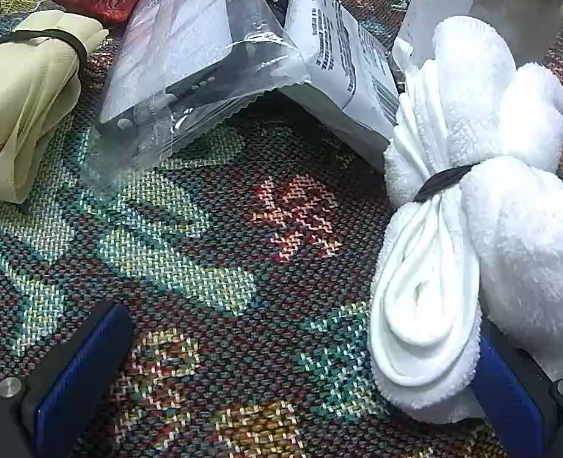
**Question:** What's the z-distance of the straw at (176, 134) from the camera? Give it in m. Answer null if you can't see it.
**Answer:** null

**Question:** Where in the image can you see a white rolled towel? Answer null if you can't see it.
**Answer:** (485, 225)

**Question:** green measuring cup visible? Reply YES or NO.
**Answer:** NO

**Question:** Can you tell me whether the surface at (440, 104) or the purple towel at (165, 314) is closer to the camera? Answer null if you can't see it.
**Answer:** null

